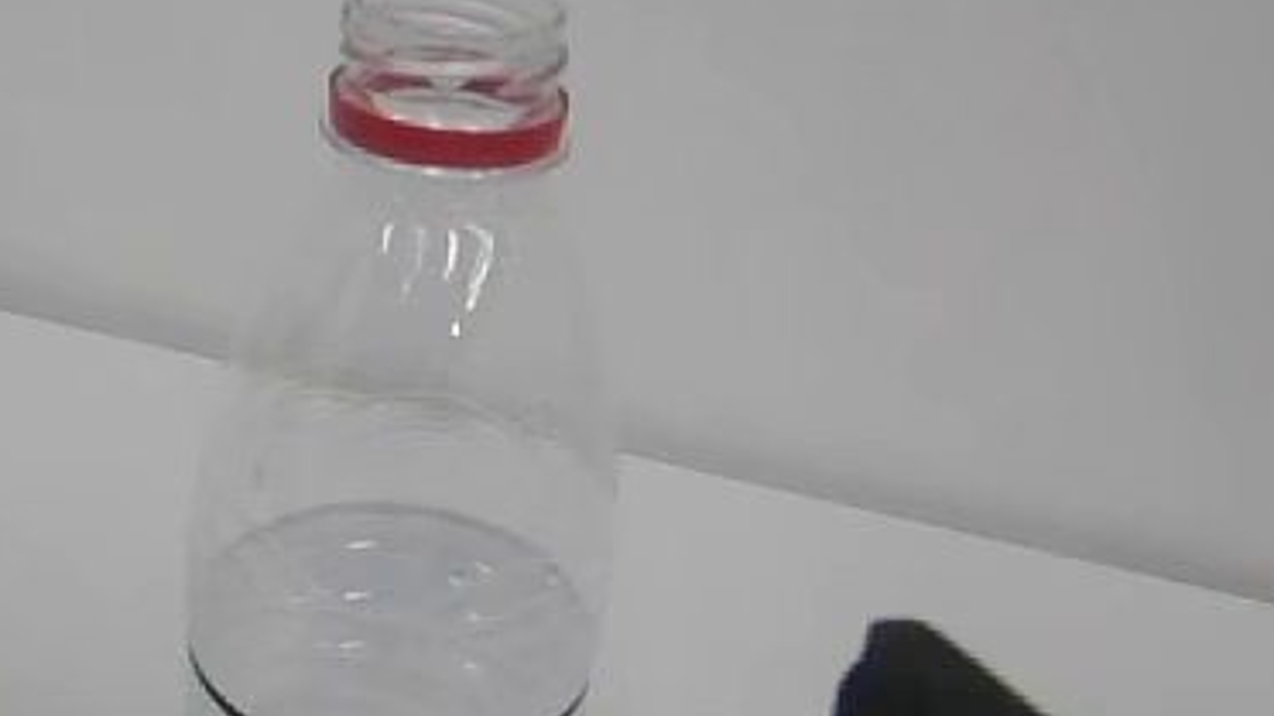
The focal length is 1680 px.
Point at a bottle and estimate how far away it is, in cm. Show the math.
Position in the image: (398, 707)
Edges: (185, 583), (601, 622)
Span in pixels = √((601 - 185)² + (622 - 583)²) = 418 px
Actual span ≈ 6.1 cm
Depth = focal length · actual span / span in pixels = 1680 · 6.1 / 418 = 24.5 cm
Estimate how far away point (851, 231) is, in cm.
50.1
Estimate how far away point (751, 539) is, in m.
0.51
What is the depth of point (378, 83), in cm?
20.9
